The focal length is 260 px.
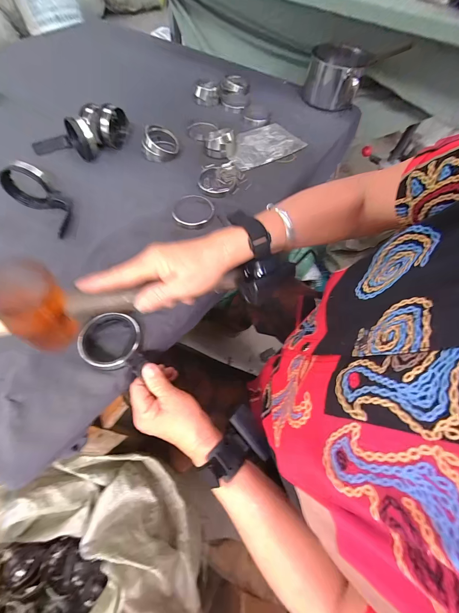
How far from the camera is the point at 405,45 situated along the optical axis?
0.535 meters

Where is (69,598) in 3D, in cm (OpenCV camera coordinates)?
(-30.6, 55.8, 50.4)

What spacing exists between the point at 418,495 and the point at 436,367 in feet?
0.233

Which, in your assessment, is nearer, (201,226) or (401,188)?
(401,188)

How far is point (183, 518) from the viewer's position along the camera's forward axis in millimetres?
499

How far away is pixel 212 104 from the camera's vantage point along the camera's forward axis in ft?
2.094

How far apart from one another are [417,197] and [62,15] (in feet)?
7.002

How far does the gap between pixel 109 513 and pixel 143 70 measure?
3.896 ft

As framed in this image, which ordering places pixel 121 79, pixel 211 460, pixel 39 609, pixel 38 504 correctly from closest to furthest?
pixel 211 460 < pixel 38 504 < pixel 39 609 < pixel 121 79

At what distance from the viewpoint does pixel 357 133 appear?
73.4 cm

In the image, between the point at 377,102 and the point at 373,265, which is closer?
the point at 373,265

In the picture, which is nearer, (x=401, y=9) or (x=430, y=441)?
(x=430, y=441)

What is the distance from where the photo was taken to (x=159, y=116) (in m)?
1.043

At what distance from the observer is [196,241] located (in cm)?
28.7

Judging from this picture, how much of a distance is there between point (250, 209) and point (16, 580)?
843 millimetres

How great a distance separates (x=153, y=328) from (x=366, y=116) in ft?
2.618

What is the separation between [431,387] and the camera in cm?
15.6

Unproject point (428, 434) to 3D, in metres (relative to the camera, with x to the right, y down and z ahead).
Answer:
(0.113, 0.073, 0.150)

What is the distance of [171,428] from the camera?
30.3cm

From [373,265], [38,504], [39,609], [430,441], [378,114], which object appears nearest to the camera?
[430,441]

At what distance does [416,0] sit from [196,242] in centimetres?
74.6

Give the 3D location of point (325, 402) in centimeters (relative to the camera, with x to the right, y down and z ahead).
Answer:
(8.3, 8.3, 22.9)

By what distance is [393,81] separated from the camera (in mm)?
599
